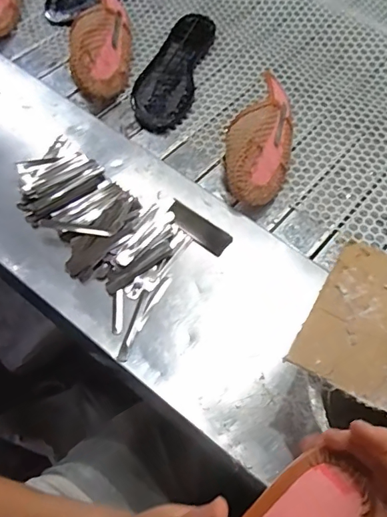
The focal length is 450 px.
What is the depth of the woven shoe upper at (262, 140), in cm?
61.4
